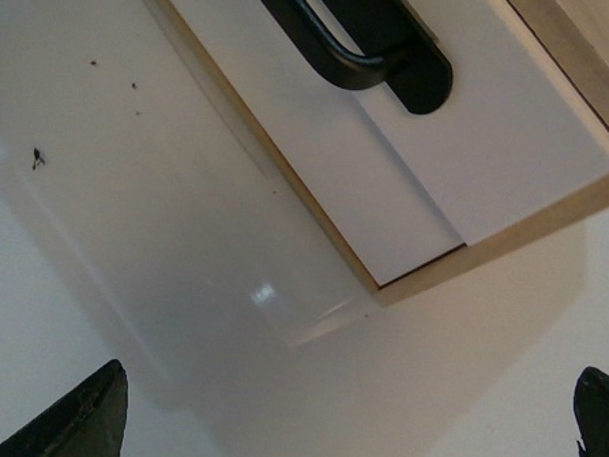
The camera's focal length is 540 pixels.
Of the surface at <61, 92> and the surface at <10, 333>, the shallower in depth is the surface at <10, 333>.
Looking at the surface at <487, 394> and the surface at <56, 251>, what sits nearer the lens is the surface at <56, 251>.
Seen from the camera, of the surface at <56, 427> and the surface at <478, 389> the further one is the surface at <478, 389>.
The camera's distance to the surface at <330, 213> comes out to 33.7 centimeters.
